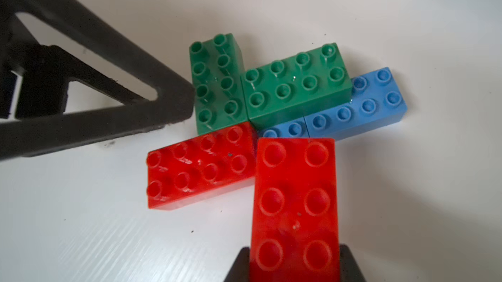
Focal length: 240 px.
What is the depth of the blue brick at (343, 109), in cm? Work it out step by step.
Physical span: about 6.2 cm
Edge pixels: (305, 122), (400, 91)
Apparent span = sqrt((400 - 305)^2 + (122 - 91)^2) = 100 px
Depth = focal length * physical span / apparent span = 240 * 6.2 / 100 = 14.9 cm
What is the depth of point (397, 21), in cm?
19.2
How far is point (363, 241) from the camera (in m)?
0.145
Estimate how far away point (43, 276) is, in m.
0.162
